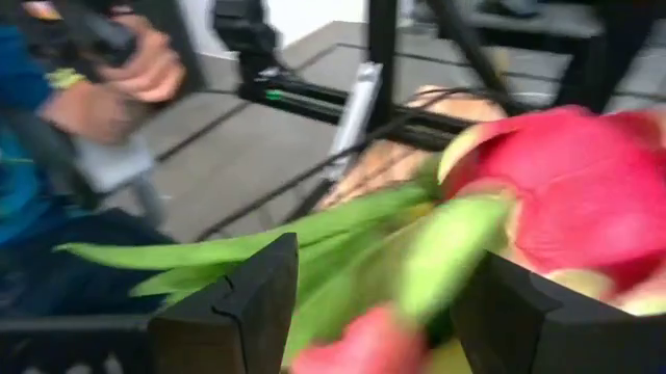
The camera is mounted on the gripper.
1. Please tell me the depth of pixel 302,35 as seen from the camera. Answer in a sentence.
The camera is 3.04 m from pixel 302,35.
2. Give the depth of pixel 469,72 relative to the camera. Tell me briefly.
Close to 0.37 m.
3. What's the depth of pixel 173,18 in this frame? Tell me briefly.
Close to 2.06 m.
